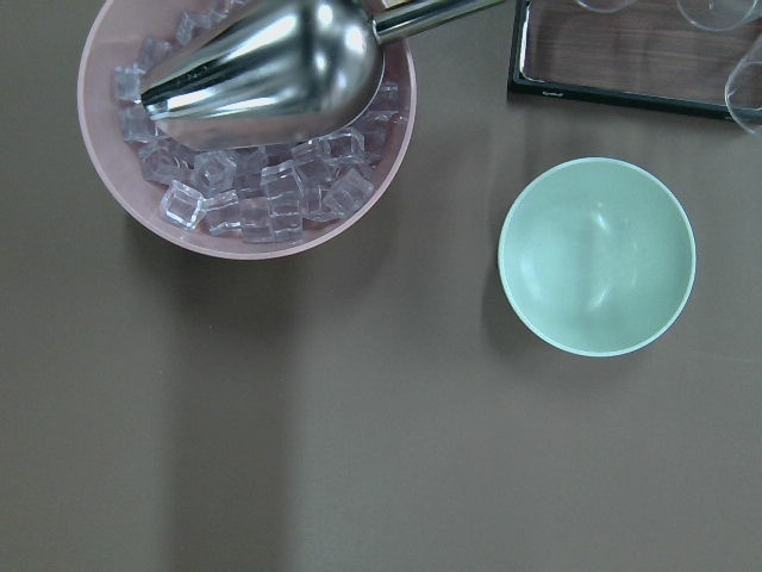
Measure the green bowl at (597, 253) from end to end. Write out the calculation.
Real size: about 13.5 cm
Endpoints: (527, 187), (667, 326)
Size in pixels = sqrt((667 - 527)^2 + (326 - 187)^2) = 197 px
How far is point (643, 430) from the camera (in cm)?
42.6
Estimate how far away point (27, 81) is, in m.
0.416
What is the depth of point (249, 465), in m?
0.411
